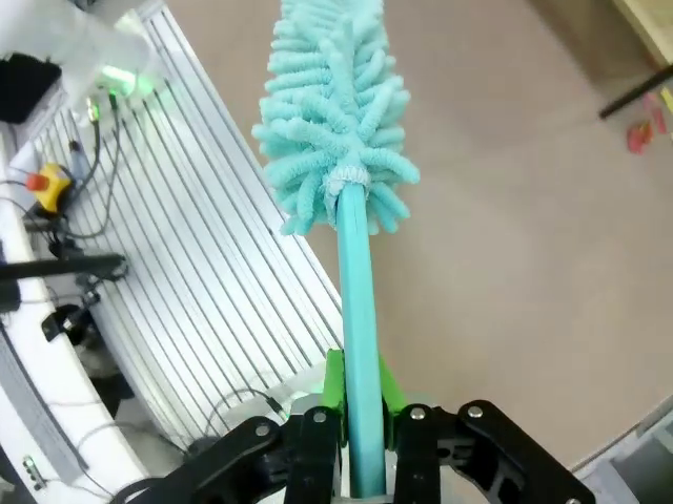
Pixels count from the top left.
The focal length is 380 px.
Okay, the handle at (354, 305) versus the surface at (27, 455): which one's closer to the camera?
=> The handle at (354, 305)
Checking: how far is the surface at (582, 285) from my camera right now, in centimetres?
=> ~36.4 cm
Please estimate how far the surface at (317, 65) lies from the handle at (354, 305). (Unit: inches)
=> ~4.7 in
